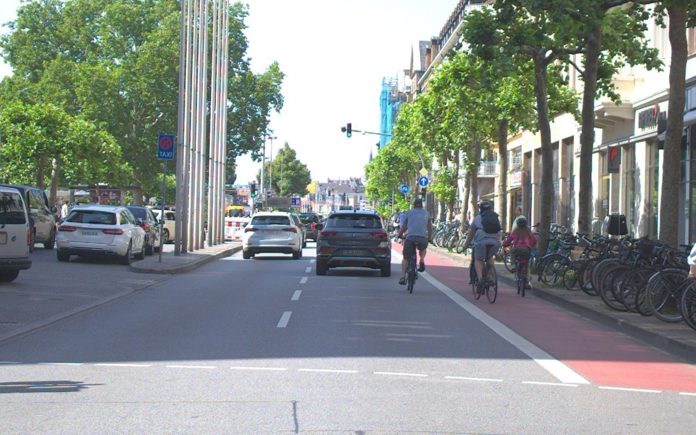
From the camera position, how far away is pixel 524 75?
41.0 m

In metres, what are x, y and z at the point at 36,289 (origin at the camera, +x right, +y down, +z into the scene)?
(-5.47, 1.26, 26.55)

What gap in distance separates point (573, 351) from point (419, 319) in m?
4.58

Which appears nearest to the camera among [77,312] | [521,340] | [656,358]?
[656,358]

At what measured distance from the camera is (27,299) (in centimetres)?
2408

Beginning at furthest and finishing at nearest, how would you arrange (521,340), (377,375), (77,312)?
(77,312) > (521,340) > (377,375)

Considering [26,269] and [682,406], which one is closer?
[682,406]

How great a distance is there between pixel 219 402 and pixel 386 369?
9.19ft

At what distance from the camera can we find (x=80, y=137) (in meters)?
66.6

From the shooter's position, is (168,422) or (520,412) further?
(520,412)

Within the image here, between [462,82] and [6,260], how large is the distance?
2248 centimetres

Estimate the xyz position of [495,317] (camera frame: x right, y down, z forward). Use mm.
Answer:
(2206, 1476, 22680)

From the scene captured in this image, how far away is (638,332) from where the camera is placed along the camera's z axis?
20.6 meters

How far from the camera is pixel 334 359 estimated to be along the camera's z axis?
50.8ft

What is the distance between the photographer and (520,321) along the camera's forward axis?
21.8 m

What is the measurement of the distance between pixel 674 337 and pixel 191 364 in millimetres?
6531

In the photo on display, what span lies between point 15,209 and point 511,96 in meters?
20.4

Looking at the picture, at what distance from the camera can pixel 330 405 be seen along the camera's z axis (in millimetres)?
11819

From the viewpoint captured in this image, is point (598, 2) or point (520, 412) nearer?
point (520, 412)

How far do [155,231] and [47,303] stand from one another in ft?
57.2

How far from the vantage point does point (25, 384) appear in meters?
13.4

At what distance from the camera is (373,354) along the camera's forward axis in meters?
16.0

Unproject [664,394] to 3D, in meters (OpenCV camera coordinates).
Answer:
(2.77, 1.54, 13.29)
